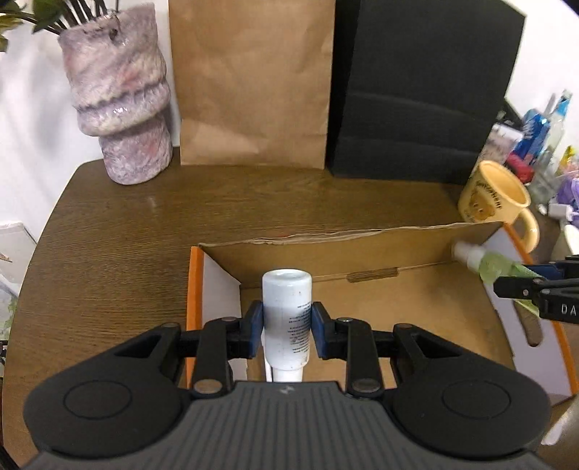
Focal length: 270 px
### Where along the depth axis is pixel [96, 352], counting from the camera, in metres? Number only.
0.19

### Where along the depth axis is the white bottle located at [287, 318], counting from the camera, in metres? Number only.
0.14

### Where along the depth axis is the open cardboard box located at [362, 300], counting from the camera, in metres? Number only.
0.25

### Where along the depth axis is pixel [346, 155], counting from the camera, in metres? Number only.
0.34

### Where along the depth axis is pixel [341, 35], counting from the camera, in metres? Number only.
0.25

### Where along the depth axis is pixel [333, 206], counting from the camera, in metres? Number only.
0.33

